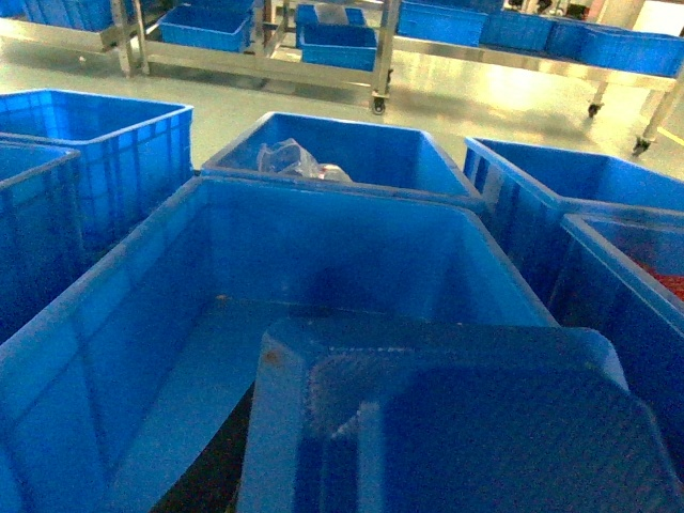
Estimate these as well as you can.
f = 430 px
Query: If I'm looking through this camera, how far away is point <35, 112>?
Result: 0.844 m.
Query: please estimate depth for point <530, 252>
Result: 0.591 m.
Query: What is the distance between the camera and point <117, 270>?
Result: 0.297 m.
